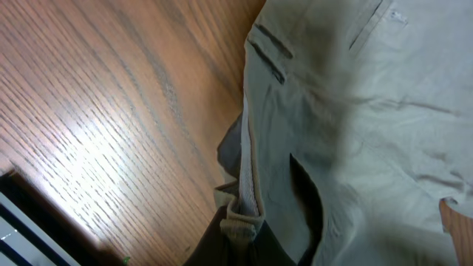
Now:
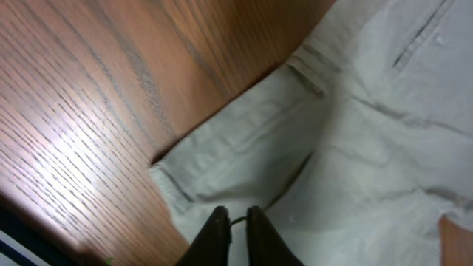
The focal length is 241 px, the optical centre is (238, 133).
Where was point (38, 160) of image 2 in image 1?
[69, 160]
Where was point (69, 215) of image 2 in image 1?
[93, 213]
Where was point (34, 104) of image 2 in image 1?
[71, 109]
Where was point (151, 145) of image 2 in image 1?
[170, 149]
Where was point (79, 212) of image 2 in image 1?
[102, 211]
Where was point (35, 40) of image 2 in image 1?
[76, 53]
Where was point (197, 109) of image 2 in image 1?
[214, 117]
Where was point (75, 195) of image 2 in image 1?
[100, 194]
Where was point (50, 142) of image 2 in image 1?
[81, 144]
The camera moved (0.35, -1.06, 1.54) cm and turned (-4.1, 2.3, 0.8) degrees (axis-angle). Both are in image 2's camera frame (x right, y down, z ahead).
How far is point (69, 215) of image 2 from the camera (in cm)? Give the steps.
Match in image 1: (93, 213)
Lens distortion: small
Without the rotation = (93, 213) rotated by (4.1, -2.3, -0.8) degrees = (84, 198)
Parallax in y = 198 - 215 = -17 px
Pixels from centre = 198 - 133 = 65 px
Depth = (focal length * move down - pixels from centre * move ahead) / parallax = (241 * (-1.06) - 65 * 1.54) / (-17) = (-255.46 - 100.1) / (-17) = -355.56 / (-17) = 20.9 cm
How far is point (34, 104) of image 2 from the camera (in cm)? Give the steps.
Match in image 1: (71, 109)
Lens distortion: small
Without the rotation = (71, 109) rotated by (4.1, -2.3, -0.8) degrees = (54, 93)
Parallax in x = 54 - 34 = 20 px
Pixels from centre = 54 - 238 = -184 px
Depth = (focal length * move right - pixels from centre * move ahead) / parallax = (241 * 0.35 - (-184) * 1.54) / 20 = (84.35 - (-283.36)) / 20 = 367.71 / 20 = 18.4 cm
